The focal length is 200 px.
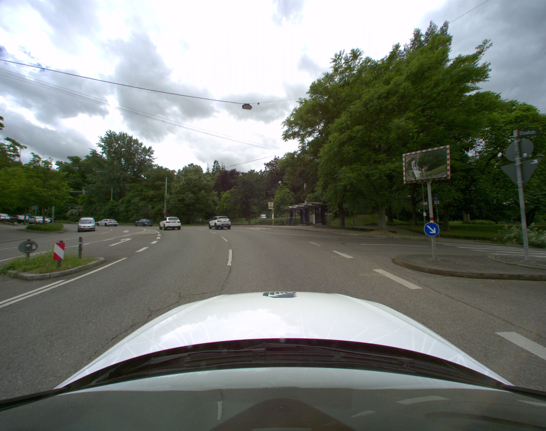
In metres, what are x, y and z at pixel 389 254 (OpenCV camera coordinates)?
(4.18, 1.47, 7.58)

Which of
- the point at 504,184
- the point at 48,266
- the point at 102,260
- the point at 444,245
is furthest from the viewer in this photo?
the point at 504,184

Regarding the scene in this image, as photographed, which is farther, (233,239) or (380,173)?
(233,239)

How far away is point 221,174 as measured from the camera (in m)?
63.6

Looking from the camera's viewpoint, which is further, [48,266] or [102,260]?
[102,260]

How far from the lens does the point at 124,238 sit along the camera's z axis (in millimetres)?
16264

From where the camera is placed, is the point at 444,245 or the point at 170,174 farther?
the point at 170,174

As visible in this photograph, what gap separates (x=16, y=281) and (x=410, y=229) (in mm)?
26919

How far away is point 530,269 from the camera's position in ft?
15.8

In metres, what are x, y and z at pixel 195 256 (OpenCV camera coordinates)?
(-3.21, 1.66, 8.11)

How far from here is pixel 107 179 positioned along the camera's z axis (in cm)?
5371

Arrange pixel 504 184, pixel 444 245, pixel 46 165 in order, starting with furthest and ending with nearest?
pixel 46 165
pixel 504 184
pixel 444 245

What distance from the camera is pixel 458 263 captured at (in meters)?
5.42

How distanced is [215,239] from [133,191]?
50801 mm

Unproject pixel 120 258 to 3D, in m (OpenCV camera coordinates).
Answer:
(-6.23, 1.74, 8.14)

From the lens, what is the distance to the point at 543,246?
11.4 metres

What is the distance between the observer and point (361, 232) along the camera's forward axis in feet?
49.6

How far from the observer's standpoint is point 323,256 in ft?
24.7

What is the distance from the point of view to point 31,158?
967 inches

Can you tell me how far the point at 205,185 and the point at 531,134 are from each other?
46.3m

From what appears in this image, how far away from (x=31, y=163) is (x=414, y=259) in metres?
39.1

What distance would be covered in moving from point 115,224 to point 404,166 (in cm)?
4969

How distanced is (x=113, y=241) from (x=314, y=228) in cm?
1622
